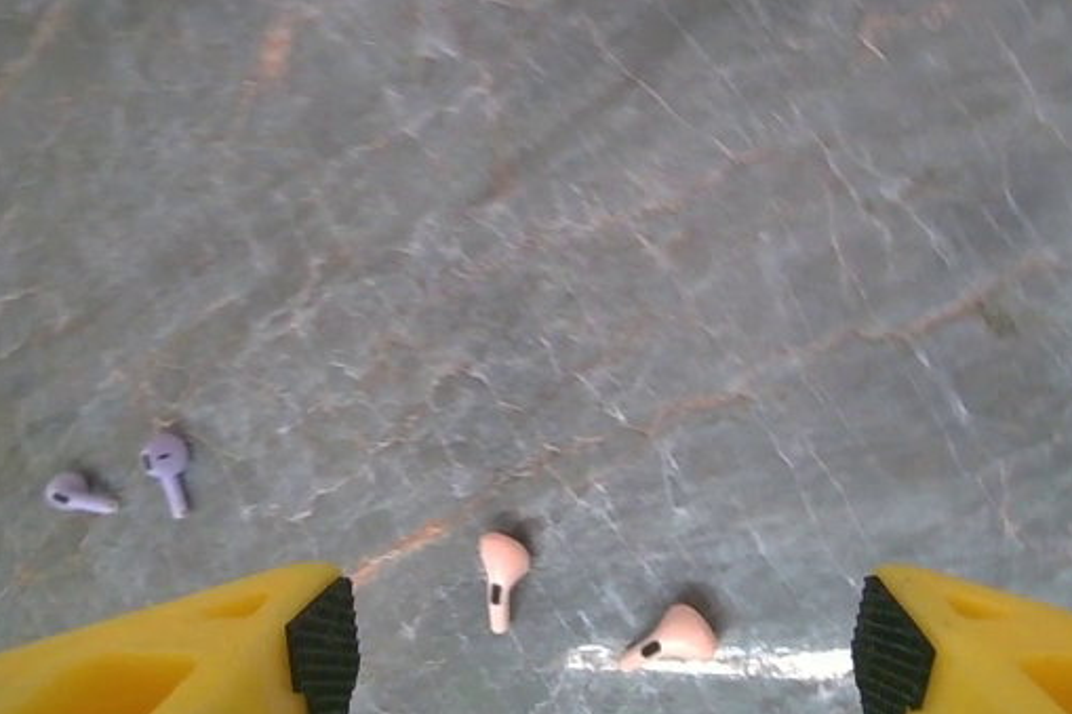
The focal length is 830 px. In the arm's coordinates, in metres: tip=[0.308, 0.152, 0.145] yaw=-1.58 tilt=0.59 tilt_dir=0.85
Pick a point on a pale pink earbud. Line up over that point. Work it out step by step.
Pale pink earbud: at (506, 561)
Where the gripper would land: (834, 392)
Error right in the image ≈ -0.091 m
Error up in the image ≈ -0.057 m
Image right, in the arm's axes = (cos(yaw), sin(yaw)) = (cos(-1.58), sin(-1.58)) = (-0.009, -1.000)
Image up, in the arm's axes = (-sin(yaw), cos(yaw)) = (1.000, -0.009)
Move = error right × image right + error up × image up = -0.091 × (-0.009, -1.000) + (-0.057) × (1.000, -0.009) = (-0.056, 0.092) m
Target = tip + move = (0.308, 0.152) + (-0.056, 0.092) = (0.252, 0.244) m
Distance to move = √((-0.056)² + 0.092²) = 0.108 m
Lined up to begin with (within 0.02 m)? 0.108 ≥ 0.02, so no
